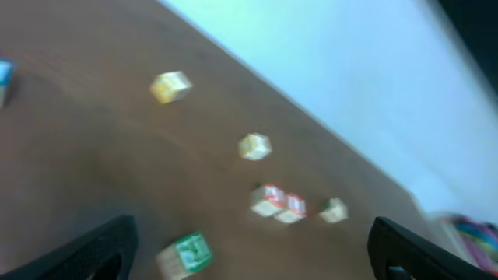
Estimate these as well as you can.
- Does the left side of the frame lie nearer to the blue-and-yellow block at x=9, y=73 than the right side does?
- Yes.
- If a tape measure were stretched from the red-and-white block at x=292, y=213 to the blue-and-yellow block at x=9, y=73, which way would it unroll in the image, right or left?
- Left.
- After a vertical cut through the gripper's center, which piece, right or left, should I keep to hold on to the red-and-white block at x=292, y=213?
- Right.
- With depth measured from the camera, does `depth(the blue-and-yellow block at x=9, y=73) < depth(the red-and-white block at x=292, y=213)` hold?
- Yes.
